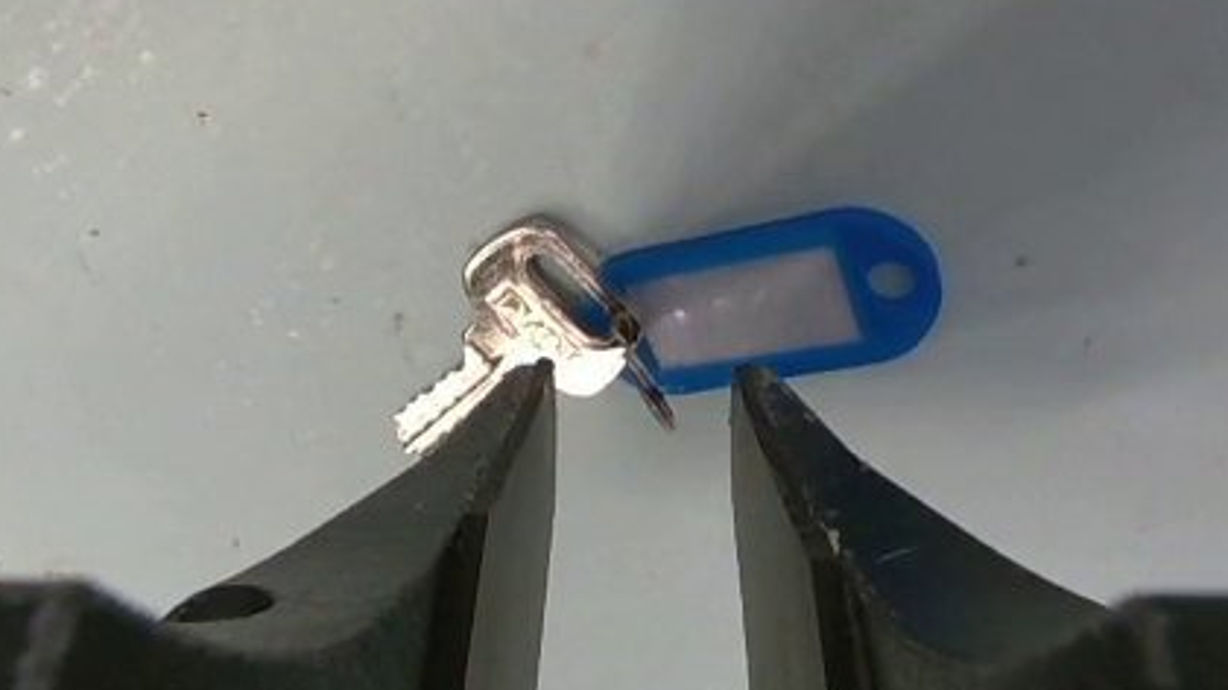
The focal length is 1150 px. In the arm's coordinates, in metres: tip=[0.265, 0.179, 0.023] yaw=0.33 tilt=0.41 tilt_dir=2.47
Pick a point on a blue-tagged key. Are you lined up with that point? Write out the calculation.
Blue-tagged key: pixel (834, 287)
Spot straight below the gripper: (661, 329)
Error right in the picture ≈ 0.023 m
Error up in the picture ≈ 0.010 m
Picture right, in the arm's axes = (cos(yaw), sin(yaw)) = (cos(0.33), sin(0.33)) = (0.946, 0.324)
Picture up, in the arm's axes = (-sin(yaw), cos(yaw)) = (-0.324, 0.946)
Move = error right · picture right + error up · picture up = 0.023 · (0.946, 0.324) + 0.010 · (-0.324, 0.946) = (0.019, 0.017) m
Target = tip + move = (0.265, 0.179) + (0.019, 0.017) = (0.284, 0.196) m
Distance to move = √(0.019² + 0.017²) = 0.025 m
Lined up (within 0.02 m)? 0.025 ≥ 0.02, so no
